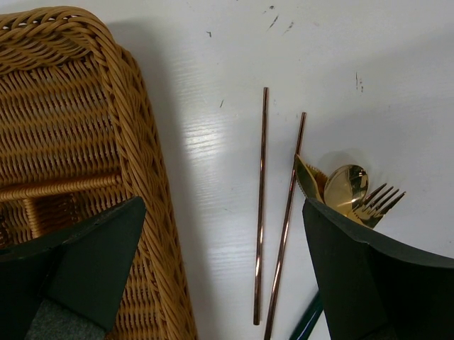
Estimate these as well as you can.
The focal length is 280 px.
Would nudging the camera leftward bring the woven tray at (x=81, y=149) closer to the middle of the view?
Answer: Yes
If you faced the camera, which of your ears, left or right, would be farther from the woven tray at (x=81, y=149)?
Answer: Left
